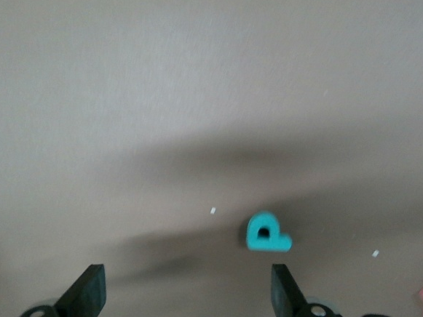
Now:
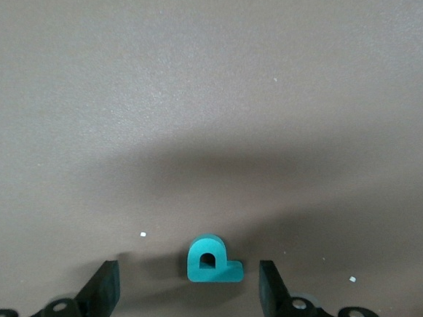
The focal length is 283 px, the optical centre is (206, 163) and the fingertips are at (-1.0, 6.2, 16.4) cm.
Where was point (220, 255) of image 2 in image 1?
[274, 228]
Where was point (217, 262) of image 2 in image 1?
[271, 234]
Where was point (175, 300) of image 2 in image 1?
[234, 264]
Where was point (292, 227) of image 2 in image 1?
[326, 208]
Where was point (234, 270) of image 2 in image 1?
[284, 241]
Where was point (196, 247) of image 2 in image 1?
[255, 221]
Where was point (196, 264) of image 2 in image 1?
[254, 235]
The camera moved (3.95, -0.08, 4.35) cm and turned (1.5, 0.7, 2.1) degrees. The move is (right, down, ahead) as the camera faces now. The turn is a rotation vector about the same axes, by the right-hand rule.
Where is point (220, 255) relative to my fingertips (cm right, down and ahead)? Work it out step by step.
Same point in image 1: (274, 228)
Lens distortion: small
Without the rotation = (274, 228) rotated by (-1.5, -0.7, -2.1) degrees = (273, 233)
Parallax in x = 273 − 220 = 53 px
Pixels from centre = 273 − 206 = 67 px
Depth = (focal length × move right − pixels from centre × move ahead) / parallax = (283 × 3.95 − 67 × 4.35) / 53 = (1117.85 − 291.45) / 53 = 826.4 / 53 = 15.6 cm
Right of the camera = (x − centre x) × depth / focal length = (220 − 206) × 15.6 / 283 = 0.8 cm
Down from the camera = (y − centre y) × depth / focal length = (255 − 163) × 15.6 / 283 = 5.1 cm
From the fingertips = (right, down, depth) − fingertips = (0.8, 5.1, 15.6) − (-1.0, 6.2, 16.4) = (1.8, -1.1, -0.8) cm
If I closed now, would that point be between the fingertips? maybe
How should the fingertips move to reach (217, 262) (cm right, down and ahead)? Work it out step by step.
Same point in image 1: (271, 234)
Lens distortion: small
Without the rotation = (271, 234) rotated by (-1.5, -0.7, -2.1) degrees = (271, 239)
Parallax in x = 271 − 217 = 54 px
Pixels from centre = 271 − 206 = 65 px
Depth = (focal length × move right − pixels from centre × move ahead) / parallax = (283 × 3.95 − 65 × 4.35) / 54 = (1117.85 − 282.75) / 54 = 835.1 / 54 = 15.5 cm
Right of the camera = (x − centre x) × depth / focal length = (217 − 206) × 15.5 / 283 = 0.6 cm
Down from the camera = (y − centre y) × depth / focal length = (262 − 163) × 15.5 / 283 = 5.4 cm
From the fingertips = (right, down, depth) − fingertips = (0.6, 5.4, 15.5) − (-1.0, 6.2, 16.4) = (1.6, -0.8, -0.9) cm
If I closed now, would that point be between the fingertips? yes
